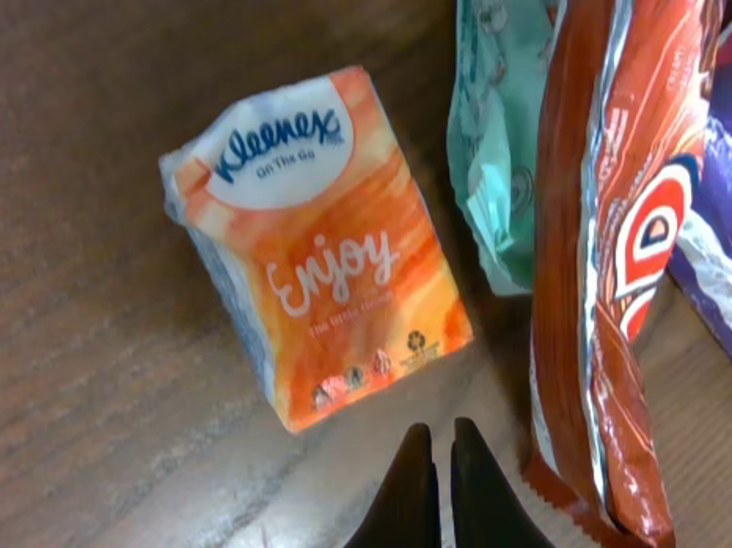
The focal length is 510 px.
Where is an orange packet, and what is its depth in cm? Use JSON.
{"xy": [297, 204], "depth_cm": 11.2}
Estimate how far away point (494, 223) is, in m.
0.119
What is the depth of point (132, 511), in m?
0.133
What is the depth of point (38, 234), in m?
0.125
